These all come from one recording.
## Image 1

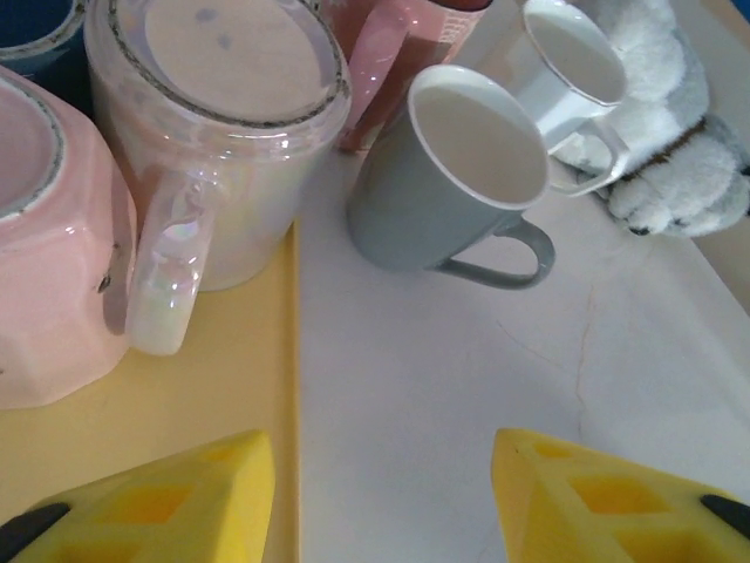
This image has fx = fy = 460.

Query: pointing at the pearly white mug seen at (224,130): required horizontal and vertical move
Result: left: 4.6 cm / up: 5.3 cm
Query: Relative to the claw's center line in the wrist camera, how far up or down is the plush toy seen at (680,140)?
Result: up: 1.5 cm
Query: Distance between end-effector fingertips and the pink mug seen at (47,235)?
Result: 9.4 cm
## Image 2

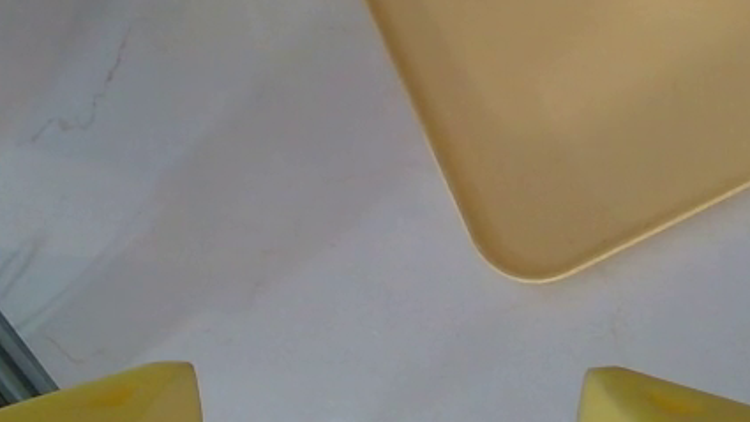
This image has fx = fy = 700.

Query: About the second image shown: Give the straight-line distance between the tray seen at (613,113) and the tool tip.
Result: 25.0 cm
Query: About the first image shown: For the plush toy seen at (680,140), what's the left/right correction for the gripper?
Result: right: 24.0 cm
